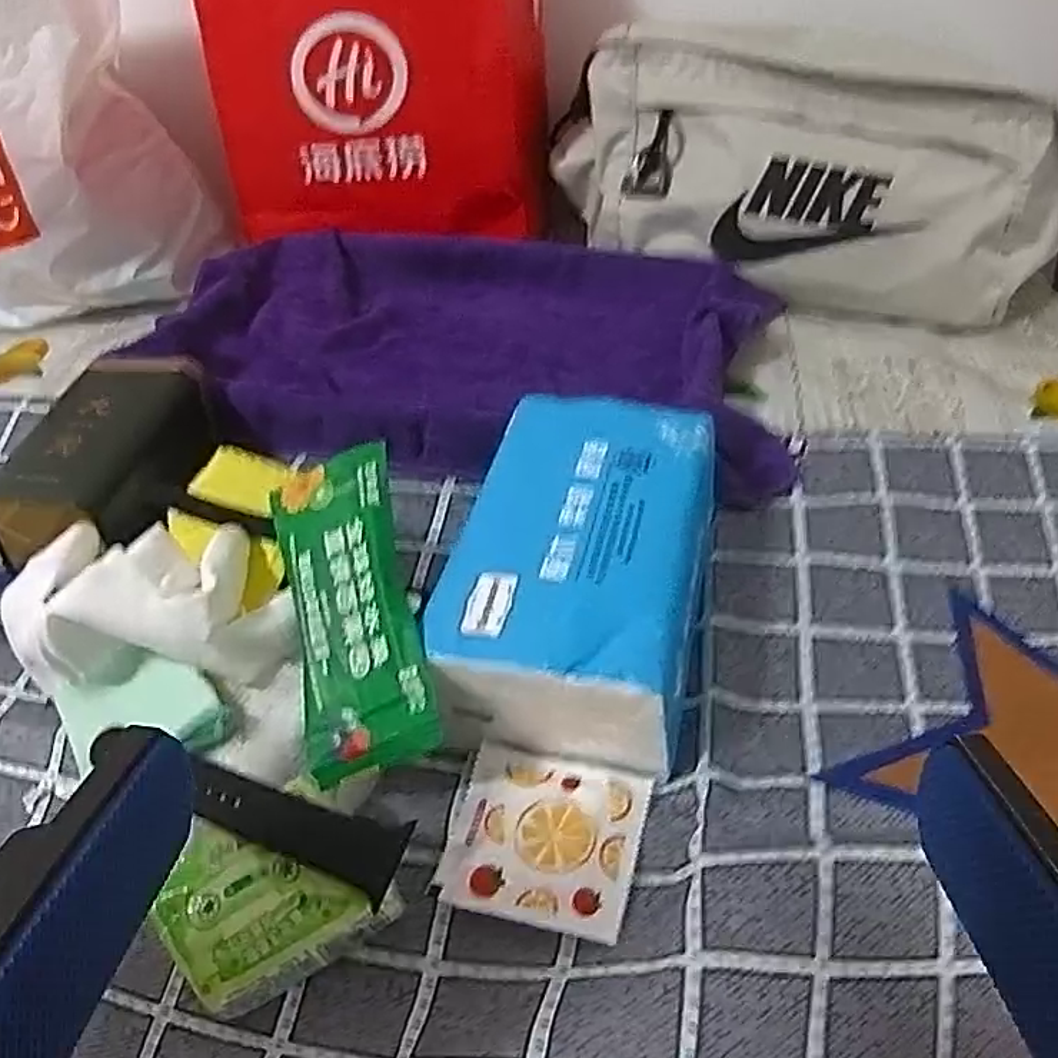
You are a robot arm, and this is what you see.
the blue tissue pack at <564, 608> width estimate = 3.6 inches.
the purple towel at <325, 343> distance from lens = 21.2 inches.
line length the green pack at <373, 711> to the blue tissue pack at <564, 608> = 2.9 inches.
the blue tissue pack at <564, 608> distance from viewpoint = 11.5 inches.
the green pack at <373, 711> distance from viewpoint = 11.1 inches.
